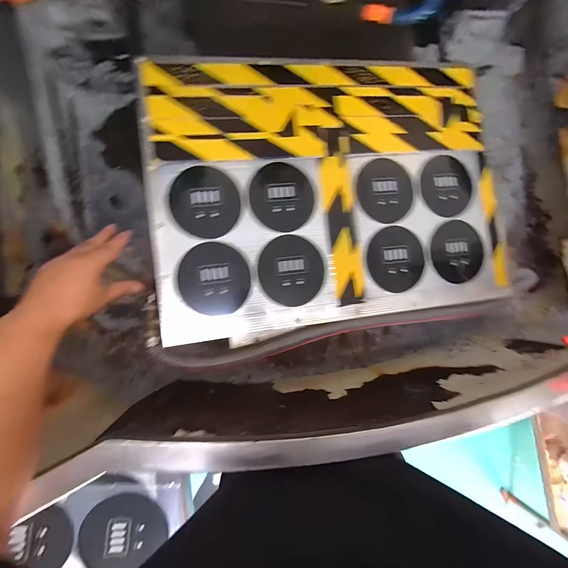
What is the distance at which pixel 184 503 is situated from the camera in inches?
16.22

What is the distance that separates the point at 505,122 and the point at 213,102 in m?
0.862

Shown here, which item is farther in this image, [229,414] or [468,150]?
[468,150]

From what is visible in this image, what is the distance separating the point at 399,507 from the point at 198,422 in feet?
1.002

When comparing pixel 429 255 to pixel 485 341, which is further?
pixel 485 341

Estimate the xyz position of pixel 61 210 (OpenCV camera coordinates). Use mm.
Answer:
(-485, -159, 579)

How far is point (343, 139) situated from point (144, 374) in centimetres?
63.8

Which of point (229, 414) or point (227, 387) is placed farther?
point (227, 387)

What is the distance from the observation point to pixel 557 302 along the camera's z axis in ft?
2.298

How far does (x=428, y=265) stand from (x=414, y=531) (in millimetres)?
414

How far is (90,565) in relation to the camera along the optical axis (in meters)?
0.389

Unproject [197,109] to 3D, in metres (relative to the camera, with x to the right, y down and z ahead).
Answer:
(-0.155, -0.312, 0.477)

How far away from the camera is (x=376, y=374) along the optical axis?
1.986ft

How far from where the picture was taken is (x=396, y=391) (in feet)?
1.634

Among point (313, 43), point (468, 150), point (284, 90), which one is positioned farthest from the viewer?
point (313, 43)

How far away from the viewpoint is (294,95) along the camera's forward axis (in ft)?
1.613

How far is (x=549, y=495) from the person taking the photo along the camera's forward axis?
46.00 inches

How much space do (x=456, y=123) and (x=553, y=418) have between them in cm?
140.2

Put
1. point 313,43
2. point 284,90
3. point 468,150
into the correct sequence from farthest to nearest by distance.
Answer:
point 313,43
point 468,150
point 284,90

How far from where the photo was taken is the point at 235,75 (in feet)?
1.577

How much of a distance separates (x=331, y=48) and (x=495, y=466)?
6.467ft

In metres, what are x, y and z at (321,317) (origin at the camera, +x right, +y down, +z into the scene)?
(0.068, 0.061, 0.489)

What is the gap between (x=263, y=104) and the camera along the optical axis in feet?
1.615
